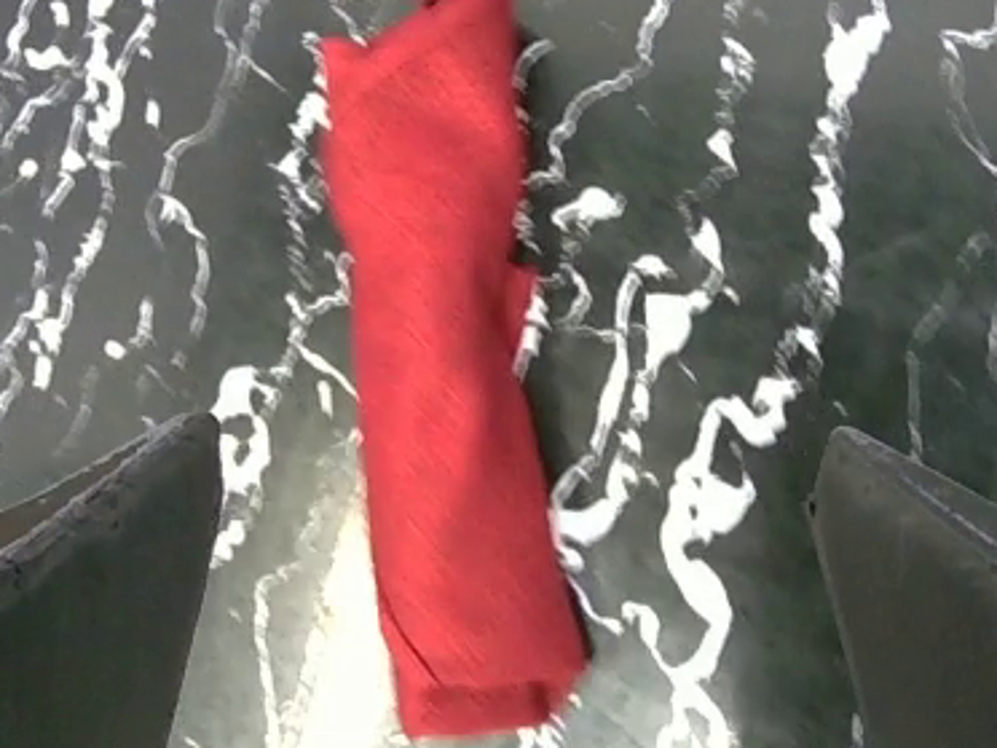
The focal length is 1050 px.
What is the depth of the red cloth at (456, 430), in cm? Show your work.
Actual span ≈ 22.8 cm
Endpoints: (411, 16), (489, 730)
Span in pixels = √((489 − 411)² + (730 − 16)²) = 718 px
Depth = focal length × actual span / span in pixels = 1050 × 22.8 / 718 = 33.3 cm
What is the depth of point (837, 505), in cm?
14.3
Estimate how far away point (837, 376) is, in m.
0.333
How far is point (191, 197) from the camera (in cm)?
40.5
